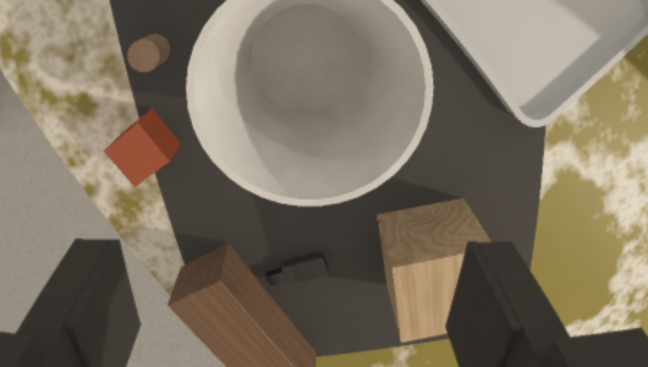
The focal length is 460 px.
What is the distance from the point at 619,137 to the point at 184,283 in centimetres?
29.9

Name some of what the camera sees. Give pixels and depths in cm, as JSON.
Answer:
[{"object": "cup", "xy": [309, 87], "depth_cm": 24.1}, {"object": "cylinder", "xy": [149, 52], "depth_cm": 21.0}, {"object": "block", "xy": [143, 148], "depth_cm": 22.6}]

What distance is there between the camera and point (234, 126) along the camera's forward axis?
7.71 inches

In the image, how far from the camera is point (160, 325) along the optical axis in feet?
5.00

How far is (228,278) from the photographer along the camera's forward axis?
0.26 meters

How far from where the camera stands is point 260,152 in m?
0.20

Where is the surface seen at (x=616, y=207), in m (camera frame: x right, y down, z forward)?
(0.213, 0.014, 0.288)

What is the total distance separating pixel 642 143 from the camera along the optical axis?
0.876ft

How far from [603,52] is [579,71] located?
0.071 feet

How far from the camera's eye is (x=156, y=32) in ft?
0.74

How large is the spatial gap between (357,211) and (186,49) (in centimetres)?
13.7

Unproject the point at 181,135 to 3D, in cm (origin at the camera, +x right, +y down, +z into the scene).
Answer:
(-8.1, -2.8, 25.2)

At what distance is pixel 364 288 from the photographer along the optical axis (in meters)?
0.30

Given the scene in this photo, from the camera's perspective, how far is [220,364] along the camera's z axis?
162.0 centimetres

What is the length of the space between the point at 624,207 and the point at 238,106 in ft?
0.90
